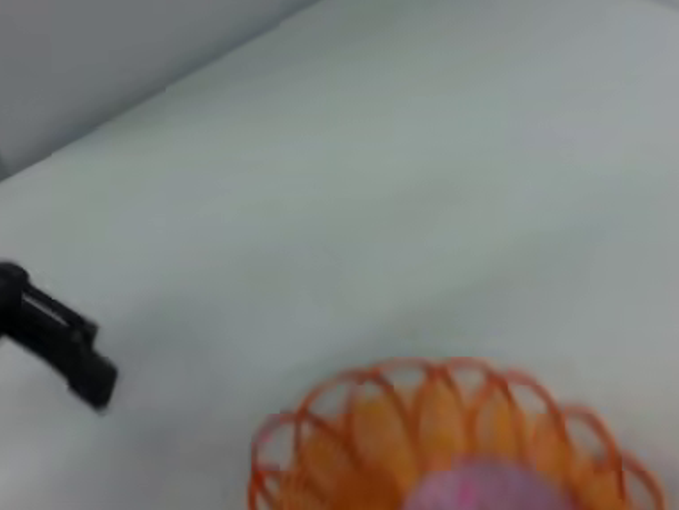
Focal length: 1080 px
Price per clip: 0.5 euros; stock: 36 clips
Quick one: depth of the basket @ 316,475? A rough figure will do.

approx. 424 mm

I want to know how far the spot at 523,0 is from the camera. A rough figure will do.

approx. 730 mm

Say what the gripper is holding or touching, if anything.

The visible part of the gripper doesn't appear to be holding or touching anything.

If you measured from the camera, would the spot at 157,391 or the spot at 245,106 be closer?

the spot at 157,391

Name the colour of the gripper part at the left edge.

It is black.

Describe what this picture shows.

A blurry view of a pale surface with an orange, loop-edged basket holding something pinkish-purple at the bottom, and a black gripper part at the left edge.

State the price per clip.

The price per clip is 0.5 euros.

